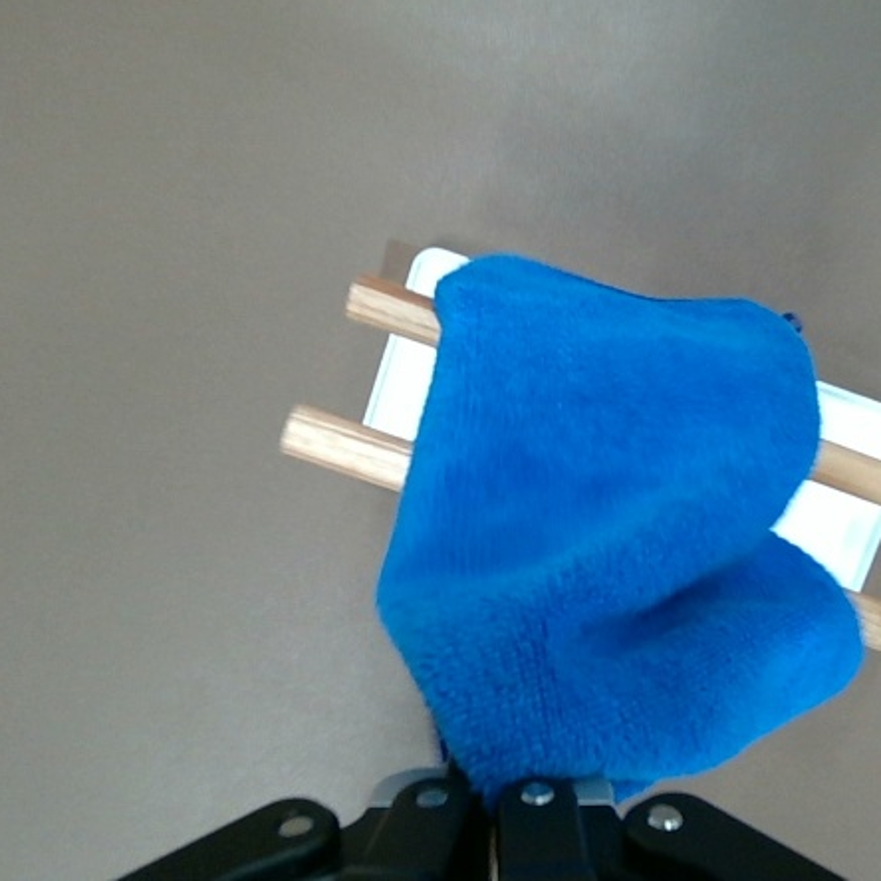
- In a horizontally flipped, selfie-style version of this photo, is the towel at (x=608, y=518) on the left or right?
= left
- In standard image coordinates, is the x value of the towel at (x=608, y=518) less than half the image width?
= no
